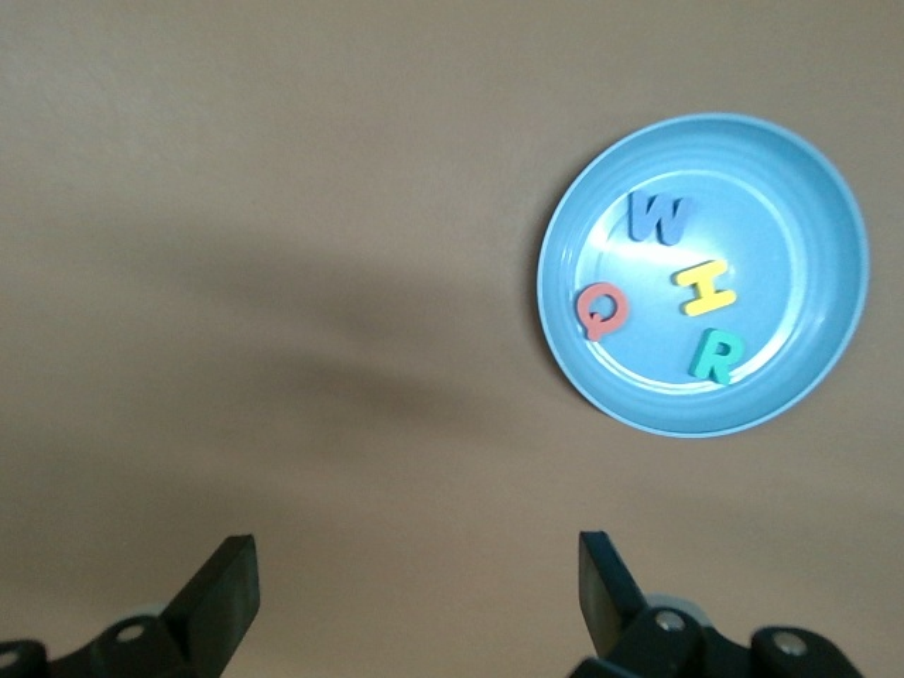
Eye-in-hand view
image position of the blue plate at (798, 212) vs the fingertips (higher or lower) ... higher
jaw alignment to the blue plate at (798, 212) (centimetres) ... 22.8 right, then 11.9 up
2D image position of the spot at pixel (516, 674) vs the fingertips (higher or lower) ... lower
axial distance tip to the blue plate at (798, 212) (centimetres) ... 18.8
